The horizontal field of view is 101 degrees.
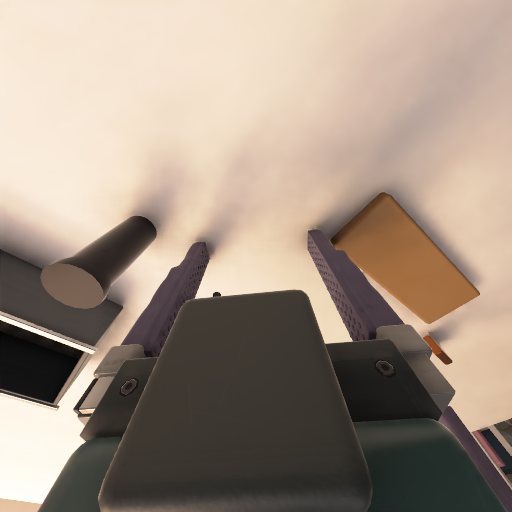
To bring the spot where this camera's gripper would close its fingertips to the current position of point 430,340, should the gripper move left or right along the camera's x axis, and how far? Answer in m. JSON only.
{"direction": "right", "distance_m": 0.180}

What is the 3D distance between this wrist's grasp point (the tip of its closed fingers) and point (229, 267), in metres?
0.032

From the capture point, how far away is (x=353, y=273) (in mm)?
105

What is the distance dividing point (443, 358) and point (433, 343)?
1.6 cm

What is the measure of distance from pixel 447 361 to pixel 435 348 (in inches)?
0.83

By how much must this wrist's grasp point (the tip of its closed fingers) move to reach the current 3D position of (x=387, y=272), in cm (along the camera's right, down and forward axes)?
(10.6, 2.2, 0.0)

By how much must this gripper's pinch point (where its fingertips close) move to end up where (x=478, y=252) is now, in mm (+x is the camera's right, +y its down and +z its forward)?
(185, 6, 5)

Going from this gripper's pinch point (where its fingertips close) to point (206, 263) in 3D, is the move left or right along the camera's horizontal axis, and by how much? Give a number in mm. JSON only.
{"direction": "left", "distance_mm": 40}

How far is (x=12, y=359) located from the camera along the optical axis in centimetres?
20.3

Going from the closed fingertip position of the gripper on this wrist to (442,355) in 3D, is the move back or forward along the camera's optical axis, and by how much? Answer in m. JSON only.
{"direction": "forward", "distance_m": 0.038}

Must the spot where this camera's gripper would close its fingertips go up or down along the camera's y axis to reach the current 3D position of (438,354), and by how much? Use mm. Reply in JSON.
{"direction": "down", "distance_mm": 106}

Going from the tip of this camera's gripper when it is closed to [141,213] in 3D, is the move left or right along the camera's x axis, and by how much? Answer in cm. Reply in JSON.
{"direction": "left", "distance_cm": 8.6}

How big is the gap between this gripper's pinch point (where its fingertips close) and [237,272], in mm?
32

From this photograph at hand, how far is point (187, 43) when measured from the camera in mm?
109

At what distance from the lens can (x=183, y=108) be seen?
0.123 meters

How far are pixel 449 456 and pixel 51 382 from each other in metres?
0.309

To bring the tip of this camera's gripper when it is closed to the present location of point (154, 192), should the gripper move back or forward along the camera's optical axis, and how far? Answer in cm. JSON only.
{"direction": "back", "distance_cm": 2.1}

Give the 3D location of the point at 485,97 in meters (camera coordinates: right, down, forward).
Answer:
(0.134, -0.092, 0.121)

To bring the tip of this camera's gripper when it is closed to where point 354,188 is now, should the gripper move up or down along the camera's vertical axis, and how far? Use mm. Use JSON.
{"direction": "up", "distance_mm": 39}

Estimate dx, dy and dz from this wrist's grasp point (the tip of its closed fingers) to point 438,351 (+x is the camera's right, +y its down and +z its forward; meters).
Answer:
(0.179, 0.103, 0.037)
